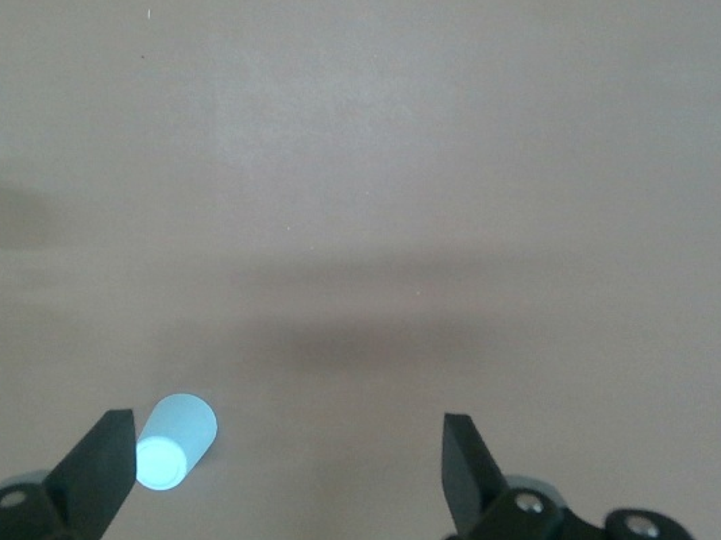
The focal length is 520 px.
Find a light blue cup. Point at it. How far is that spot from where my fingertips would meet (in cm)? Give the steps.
Where the fingertips would meet: at (294, 424), depth ≈ 16.4 cm
Light blue cup: at (180, 431), depth ≈ 52.3 cm
Forward = object depth - fingertip depth = 52.3 - 16.4 = 35.9 cm
Right of the fingertips ≈ -13.8 cm
Down from the fingertips ≈ 13.8 cm
Distance = sqrt(forward^2 + right^2 + down^2) = sqrt(35.9^2 + (-13.8)^2 + 13.8^2) = 40.9 cm
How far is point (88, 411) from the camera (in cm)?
59.0
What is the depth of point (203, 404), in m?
0.582
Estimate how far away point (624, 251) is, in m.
0.551
